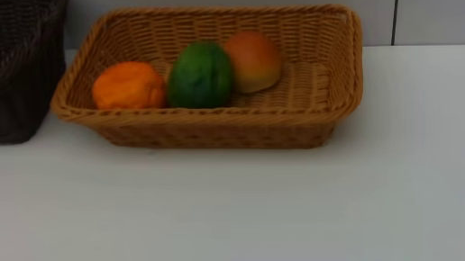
Question: wondering how long the tan basket at (216, 129) is
[m] Digits only.
Answer: 0.289

Question: please estimate depth for the tan basket at (216, 129)
[m] Digits only.
Answer: 0.508

